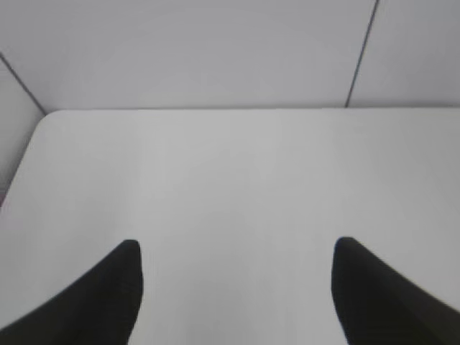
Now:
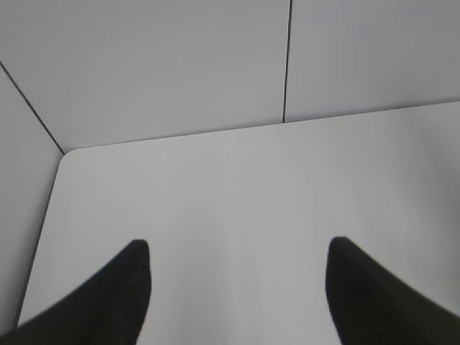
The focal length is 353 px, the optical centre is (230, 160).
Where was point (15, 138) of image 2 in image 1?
out of view
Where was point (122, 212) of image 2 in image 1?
[104, 208]
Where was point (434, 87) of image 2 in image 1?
out of view
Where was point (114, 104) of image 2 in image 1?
[110, 54]
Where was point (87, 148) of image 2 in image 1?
[76, 110]
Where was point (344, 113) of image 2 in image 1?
[437, 103]
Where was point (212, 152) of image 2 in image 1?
[238, 138]
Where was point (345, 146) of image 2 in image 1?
[437, 155]
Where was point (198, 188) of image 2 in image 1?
[211, 189]
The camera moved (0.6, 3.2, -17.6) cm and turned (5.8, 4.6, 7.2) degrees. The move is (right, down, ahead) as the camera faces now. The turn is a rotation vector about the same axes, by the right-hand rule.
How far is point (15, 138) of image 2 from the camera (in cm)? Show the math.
Same point in image 1: out of view, so can't triangulate
Estimated depth ≈ 54.4 cm
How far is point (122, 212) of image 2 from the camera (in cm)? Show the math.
Same point in image 1: (104, 208)
Lens distortion: small
With the camera's turn undone = (104, 208) rotated by (-5.8, -4.6, -7.2) degrees = (78, 265)
Parallax in y = 265 - 212 = 53 px
Pixels from centre = 265 - 160 = 105 px
Depth = (focal length × move down - pixels from centre × move ahead) / parallax = (353 × 3.2 - 105 × (-17.6)) / 53 = (1129.6 - (-1848)) / 53 = 2977.6 / 53 = 56.2 cm
